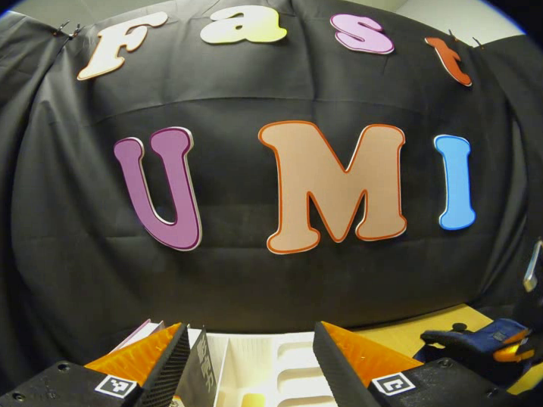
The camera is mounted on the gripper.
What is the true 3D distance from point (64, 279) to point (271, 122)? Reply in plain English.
approx 0.742 m
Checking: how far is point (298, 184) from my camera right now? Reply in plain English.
That's 0.505 m.
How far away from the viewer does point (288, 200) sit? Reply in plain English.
Maybe 0.508 m.
